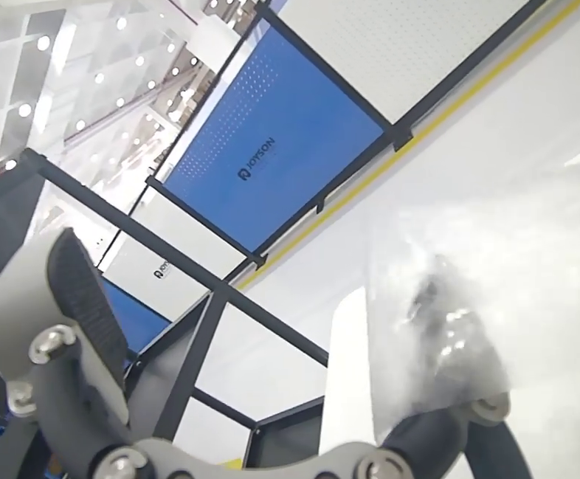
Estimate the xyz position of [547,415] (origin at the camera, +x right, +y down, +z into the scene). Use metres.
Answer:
(0.151, 0.104, 0.213)

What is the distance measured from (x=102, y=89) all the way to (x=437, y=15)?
4502 millimetres

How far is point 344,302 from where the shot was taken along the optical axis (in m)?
0.460

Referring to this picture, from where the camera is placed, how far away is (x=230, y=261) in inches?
122.12

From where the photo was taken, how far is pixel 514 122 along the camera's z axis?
5.106 ft

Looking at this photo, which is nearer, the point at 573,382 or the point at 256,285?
the point at 573,382

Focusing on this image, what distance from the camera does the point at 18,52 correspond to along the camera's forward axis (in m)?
3.727

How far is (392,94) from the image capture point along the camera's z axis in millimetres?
2181

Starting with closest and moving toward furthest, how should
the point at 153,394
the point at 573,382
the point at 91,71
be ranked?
1. the point at 573,382
2. the point at 153,394
3. the point at 91,71

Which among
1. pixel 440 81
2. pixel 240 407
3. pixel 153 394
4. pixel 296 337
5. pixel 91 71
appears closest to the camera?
pixel 153 394

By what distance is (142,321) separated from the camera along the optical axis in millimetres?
3701

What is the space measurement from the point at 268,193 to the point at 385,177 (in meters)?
0.870

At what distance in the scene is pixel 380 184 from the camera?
2.219 meters

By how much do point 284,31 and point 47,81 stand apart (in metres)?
3.598

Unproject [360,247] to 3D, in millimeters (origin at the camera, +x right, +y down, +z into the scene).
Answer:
(370, 43, 1912)

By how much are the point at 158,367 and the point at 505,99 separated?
188.6 centimetres

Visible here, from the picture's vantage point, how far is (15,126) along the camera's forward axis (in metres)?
4.147

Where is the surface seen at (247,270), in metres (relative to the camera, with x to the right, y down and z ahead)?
(-0.380, 0.282, 3.196)

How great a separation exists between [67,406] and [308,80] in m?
2.332

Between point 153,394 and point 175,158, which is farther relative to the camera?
point 175,158

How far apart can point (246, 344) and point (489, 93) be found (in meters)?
1.934

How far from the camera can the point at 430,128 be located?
2.149 meters

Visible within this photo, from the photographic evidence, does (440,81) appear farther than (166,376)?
Yes
